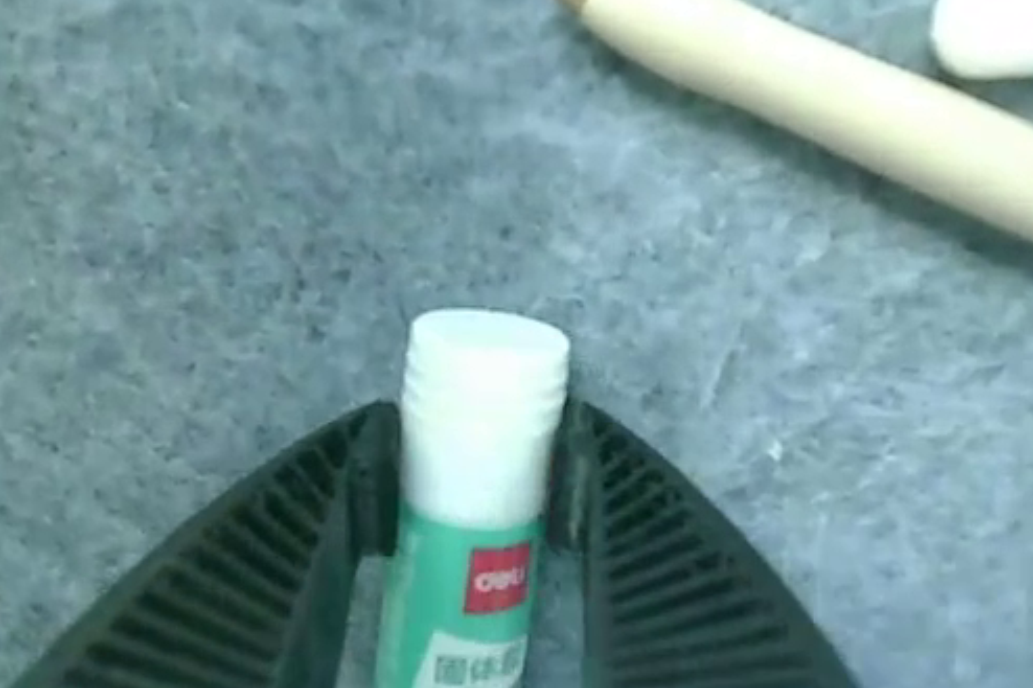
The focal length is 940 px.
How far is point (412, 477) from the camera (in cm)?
11.3
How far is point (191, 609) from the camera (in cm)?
8.8
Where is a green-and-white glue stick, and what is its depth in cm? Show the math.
Location: (477, 486)
Edges: (399, 529), (540, 547)
Size in pixels = sqrt((540 - 399)^2 + (547 - 529)^2) = 142 px
Actual size ≈ 1.7 cm
Depth = focal length * actual size / size in pixels = 940 * 1.7 / 142 = 11.3 cm
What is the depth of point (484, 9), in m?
0.115
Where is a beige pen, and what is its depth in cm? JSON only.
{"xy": [822, 99], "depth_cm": 10.1}
